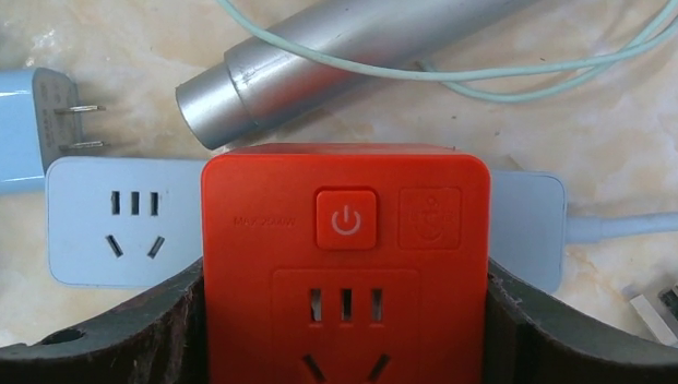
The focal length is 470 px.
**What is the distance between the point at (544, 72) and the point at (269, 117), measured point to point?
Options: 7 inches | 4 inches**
4 inches

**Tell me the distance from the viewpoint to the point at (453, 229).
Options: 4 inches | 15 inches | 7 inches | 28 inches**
4 inches

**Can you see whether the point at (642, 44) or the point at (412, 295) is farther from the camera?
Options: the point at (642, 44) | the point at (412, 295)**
the point at (642, 44)

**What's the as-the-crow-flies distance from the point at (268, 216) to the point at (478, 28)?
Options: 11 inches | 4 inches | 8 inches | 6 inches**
4 inches

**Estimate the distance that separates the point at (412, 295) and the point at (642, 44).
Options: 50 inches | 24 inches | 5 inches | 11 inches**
5 inches

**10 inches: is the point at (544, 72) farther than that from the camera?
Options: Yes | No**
No

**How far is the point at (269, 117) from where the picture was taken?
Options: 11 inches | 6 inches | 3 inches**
6 inches

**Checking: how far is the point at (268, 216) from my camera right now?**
4 inches

